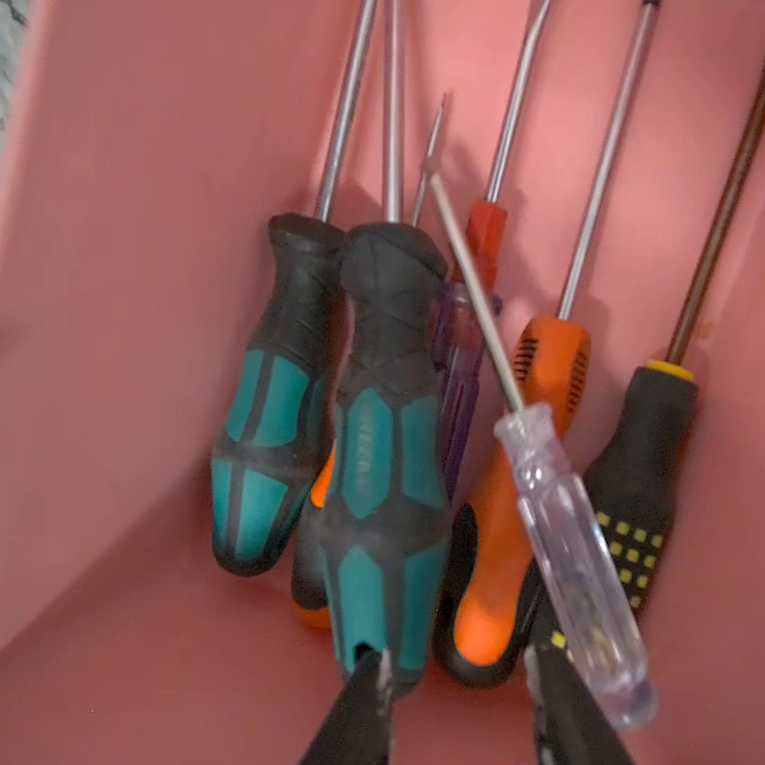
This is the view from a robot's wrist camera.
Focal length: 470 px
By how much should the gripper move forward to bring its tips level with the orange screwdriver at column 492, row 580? 3.9 centimeters
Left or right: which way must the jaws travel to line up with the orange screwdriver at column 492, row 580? right
